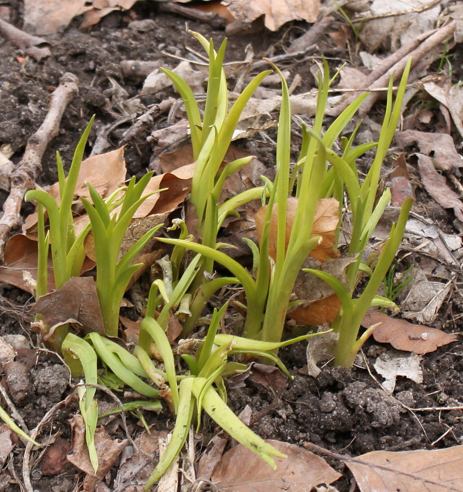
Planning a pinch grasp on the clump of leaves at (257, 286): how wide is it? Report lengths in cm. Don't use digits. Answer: twenty-six centimetres
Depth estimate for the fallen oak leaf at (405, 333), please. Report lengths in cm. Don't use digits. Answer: fifty centimetres
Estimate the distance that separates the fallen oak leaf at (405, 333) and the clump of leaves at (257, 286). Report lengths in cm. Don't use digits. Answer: eleven centimetres
